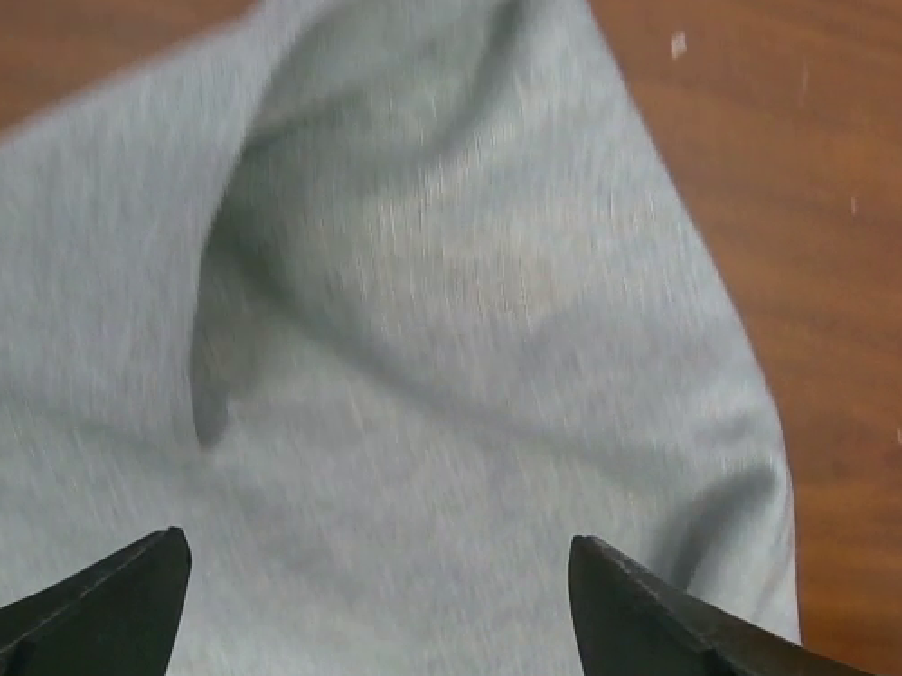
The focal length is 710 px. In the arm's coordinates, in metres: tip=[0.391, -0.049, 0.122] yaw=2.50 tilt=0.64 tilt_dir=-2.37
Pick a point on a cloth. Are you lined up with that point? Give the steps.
Cloth: pixel (344, 293)
Going straight down, the gripper lands at: (354, 439)
Error right in the picture: about -0.003 m
Error up in the picture: about 0.052 m
Picture right, in the arm's axes = (cos(yaw), sin(yaw)) = (cos(2.50), sin(2.50)) = (-0.801, 0.598)
Picture up, in the arm's axes = (-sin(yaw), cos(yaw)) = (-0.598, -0.801)
Move = error right * picture right + error up * picture up = -0.003 * (-0.801, 0.598) + 0.052 * (-0.598, -0.801) = (-0.029, -0.043) m
New position = tip + move = (0.391, -0.049) + (-0.029, -0.043) = (0.362, -0.092) m
Distance to move = sqrt((-0.029)^2 + (-0.043)^2) = 0.052 m
Lined up (within 0.02 m)? 0.052 >= 0.02, so no
